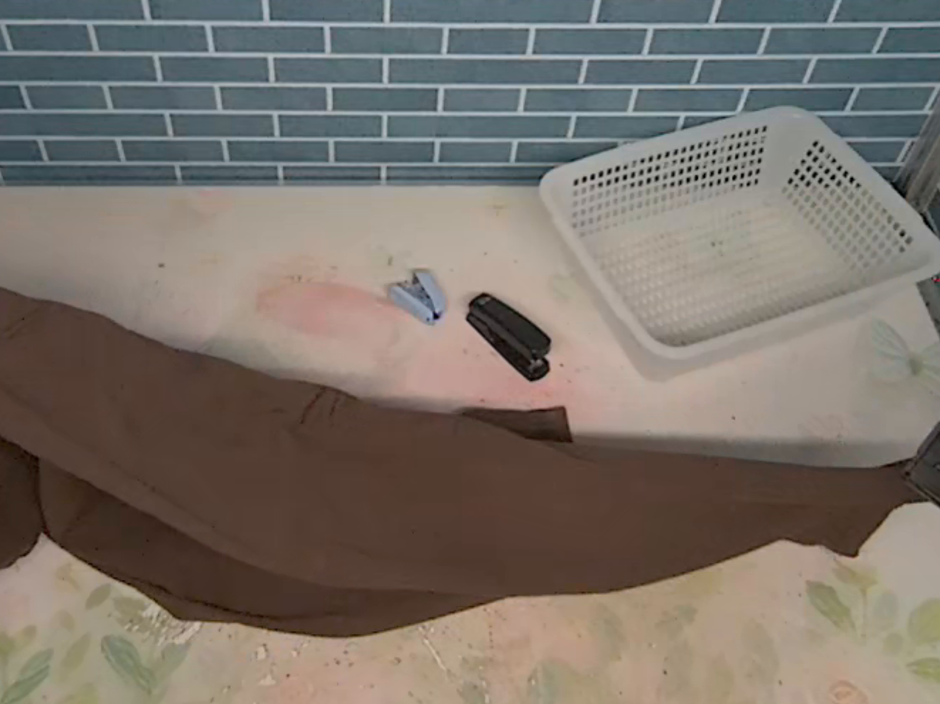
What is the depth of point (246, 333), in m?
1.10
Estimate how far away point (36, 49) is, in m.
1.11
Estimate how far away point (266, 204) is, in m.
1.23
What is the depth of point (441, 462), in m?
0.99
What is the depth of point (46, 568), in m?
0.93
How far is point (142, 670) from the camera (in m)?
0.88
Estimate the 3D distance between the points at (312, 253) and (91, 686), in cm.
49.4
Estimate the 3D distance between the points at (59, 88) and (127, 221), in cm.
16.5
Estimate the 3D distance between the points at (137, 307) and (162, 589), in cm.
33.0
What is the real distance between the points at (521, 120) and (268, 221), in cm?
31.0
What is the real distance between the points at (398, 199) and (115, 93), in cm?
34.4
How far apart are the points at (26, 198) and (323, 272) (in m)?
0.38
